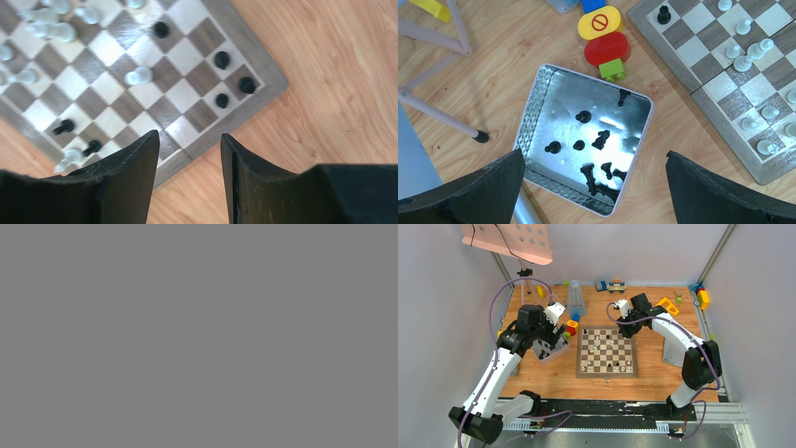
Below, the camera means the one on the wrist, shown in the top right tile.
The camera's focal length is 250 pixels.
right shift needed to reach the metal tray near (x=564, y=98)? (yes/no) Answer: No.
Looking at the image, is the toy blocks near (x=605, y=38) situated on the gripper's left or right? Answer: Right.
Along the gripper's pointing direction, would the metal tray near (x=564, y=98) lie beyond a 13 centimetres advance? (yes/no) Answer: Yes.
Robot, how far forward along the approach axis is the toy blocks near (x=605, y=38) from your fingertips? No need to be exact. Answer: 24 centimetres.
